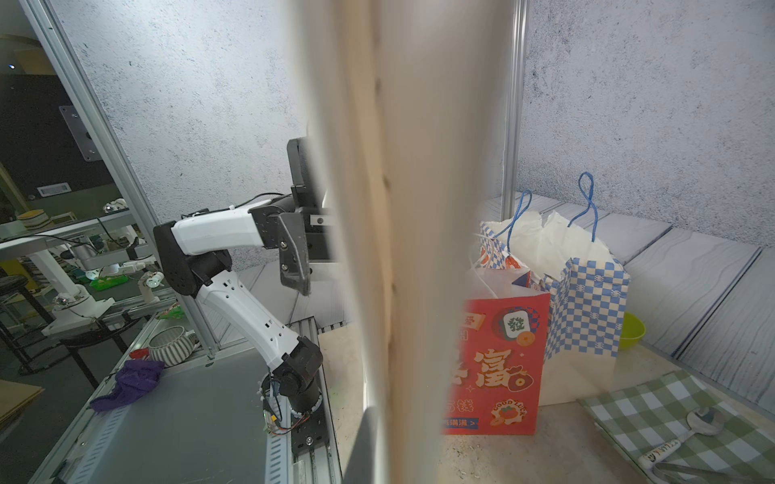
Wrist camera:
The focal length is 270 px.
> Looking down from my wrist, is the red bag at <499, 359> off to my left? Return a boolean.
False
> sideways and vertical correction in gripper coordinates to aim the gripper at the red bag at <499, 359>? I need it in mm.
181 to the right; 236 down
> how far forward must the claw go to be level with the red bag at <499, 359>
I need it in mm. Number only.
253
